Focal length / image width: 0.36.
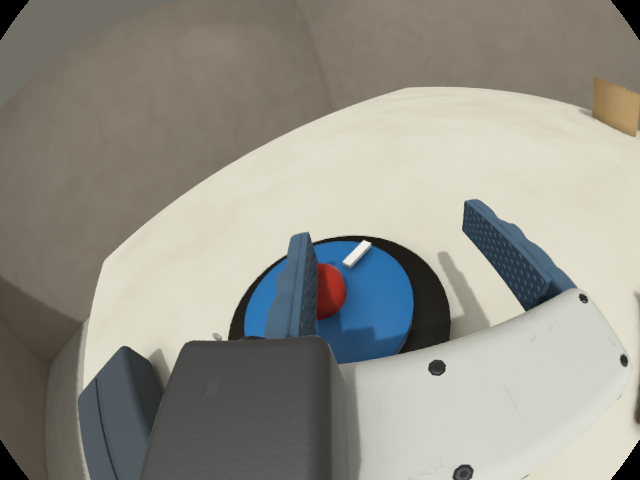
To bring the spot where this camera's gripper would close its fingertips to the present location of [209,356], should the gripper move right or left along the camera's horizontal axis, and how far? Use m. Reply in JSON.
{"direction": "left", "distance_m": 0.017}

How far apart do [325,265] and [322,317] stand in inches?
1.37

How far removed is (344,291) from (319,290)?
2.1 centimetres

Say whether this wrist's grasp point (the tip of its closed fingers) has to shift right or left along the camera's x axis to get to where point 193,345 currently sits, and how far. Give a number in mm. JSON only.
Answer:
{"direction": "left", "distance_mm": 22}

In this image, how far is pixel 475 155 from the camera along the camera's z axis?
1.119 ft

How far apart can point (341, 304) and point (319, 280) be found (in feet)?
0.080

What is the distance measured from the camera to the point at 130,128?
1.678 metres

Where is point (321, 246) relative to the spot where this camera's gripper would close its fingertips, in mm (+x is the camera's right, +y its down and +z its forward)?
(5, 2, 68)

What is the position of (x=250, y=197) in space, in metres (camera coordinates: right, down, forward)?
(-0.148, -0.090, 0.463)

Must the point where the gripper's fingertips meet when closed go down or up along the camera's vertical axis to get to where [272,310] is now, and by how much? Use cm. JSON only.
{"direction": "down", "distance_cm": 2.4}

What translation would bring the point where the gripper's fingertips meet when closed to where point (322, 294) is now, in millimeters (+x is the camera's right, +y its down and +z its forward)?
(5, 30, 0)

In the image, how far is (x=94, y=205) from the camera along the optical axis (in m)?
1.627

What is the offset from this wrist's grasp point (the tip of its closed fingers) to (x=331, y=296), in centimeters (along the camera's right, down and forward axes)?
(1.0, 3.2, 0.1)

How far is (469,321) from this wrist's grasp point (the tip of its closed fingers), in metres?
0.138

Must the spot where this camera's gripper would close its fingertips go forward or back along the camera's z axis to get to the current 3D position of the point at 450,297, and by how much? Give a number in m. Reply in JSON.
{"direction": "forward", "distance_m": 0.033}

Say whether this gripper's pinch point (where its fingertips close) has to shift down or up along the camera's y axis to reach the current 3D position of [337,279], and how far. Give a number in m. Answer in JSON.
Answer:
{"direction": "down", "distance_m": 0.022}

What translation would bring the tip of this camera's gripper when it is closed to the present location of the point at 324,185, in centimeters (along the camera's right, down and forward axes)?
(1.1, -10.1, 26.1)

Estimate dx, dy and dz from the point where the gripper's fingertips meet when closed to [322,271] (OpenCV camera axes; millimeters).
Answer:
(5, 17, 7)

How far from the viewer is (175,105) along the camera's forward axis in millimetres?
1946

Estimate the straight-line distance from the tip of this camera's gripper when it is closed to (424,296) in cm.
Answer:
9.6
